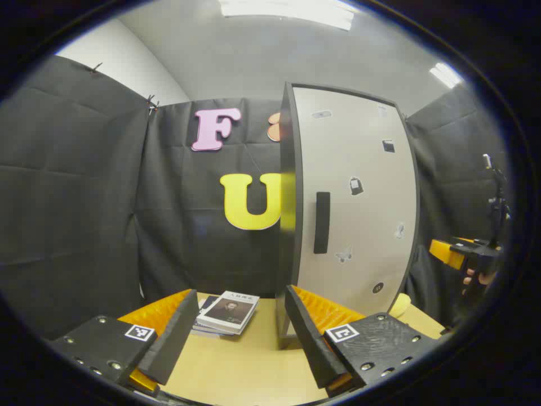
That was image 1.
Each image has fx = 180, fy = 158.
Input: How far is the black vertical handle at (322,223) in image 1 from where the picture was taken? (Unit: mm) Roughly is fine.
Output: 396 millimeters
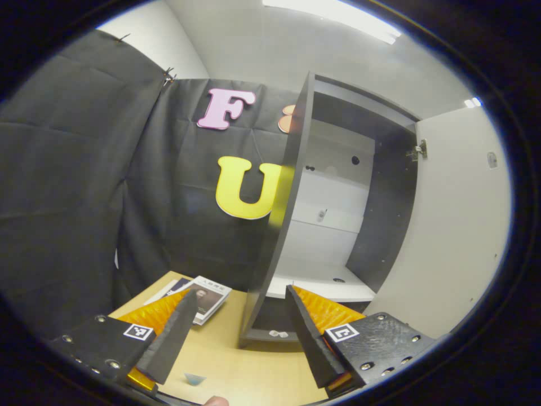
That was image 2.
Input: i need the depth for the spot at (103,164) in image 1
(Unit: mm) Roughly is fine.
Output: 593 millimeters
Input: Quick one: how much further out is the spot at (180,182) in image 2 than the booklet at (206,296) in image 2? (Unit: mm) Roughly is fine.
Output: 235 millimeters
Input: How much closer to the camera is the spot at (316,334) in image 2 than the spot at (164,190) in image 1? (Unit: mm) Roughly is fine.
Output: 791 millimeters
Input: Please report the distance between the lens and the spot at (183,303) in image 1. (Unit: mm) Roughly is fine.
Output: 107 millimeters
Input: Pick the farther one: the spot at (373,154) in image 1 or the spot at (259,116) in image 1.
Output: the spot at (259,116) in image 1
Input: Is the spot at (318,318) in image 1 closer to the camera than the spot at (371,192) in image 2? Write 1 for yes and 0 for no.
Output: 1
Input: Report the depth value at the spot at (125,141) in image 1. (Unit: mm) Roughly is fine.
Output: 726 millimeters
